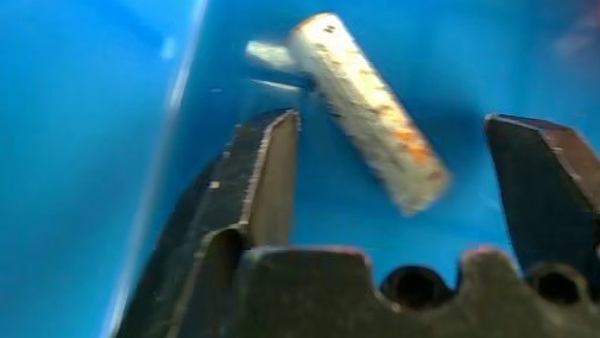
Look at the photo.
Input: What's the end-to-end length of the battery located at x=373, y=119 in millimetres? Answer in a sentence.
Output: Based on the photo, the length of the battery located at x=373, y=119 is estimated at 46 millimetres.
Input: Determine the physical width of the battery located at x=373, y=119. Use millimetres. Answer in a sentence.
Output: The breadth of the battery located at x=373, y=119 is about 14 millimetres.
